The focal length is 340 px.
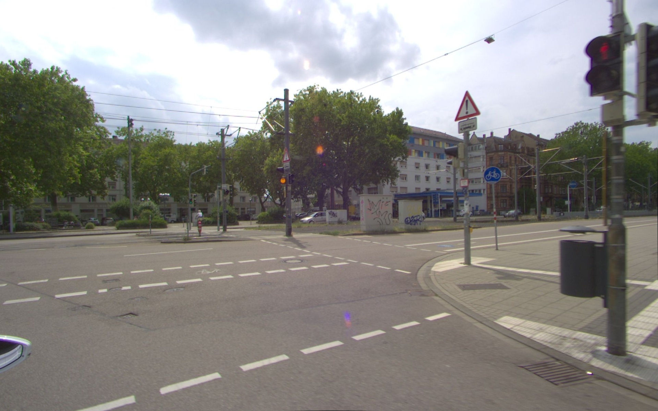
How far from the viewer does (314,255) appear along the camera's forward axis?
37.6 feet

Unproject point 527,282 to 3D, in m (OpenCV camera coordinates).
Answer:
(4.11, 1.40, 6.97)

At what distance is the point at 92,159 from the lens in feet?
196

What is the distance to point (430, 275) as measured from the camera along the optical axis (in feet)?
26.5

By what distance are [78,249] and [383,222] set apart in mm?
14628

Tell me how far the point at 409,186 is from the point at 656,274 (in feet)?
233

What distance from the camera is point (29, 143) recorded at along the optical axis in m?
29.6

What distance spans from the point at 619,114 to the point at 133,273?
9.37 meters

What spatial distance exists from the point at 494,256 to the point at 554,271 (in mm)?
2882

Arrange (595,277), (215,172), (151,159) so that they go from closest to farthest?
(595,277) < (151,159) < (215,172)

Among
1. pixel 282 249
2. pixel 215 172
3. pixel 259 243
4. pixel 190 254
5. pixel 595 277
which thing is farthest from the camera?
pixel 215 172

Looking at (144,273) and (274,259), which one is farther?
(274,259)

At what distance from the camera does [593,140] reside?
7513 cm

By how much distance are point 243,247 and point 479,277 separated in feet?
29.3

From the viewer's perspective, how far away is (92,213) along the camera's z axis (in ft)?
253

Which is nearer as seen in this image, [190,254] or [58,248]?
[190,254]

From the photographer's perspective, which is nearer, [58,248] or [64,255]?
[64,255]

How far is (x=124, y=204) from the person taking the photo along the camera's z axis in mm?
49570

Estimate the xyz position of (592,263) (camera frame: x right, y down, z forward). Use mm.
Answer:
(2826, 535, 3623)

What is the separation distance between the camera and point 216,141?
2759 inches

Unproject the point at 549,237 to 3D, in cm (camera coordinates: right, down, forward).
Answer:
(1198, 132, 1831)

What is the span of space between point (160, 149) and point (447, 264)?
65.1 metres

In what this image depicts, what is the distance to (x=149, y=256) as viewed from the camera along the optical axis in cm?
1110
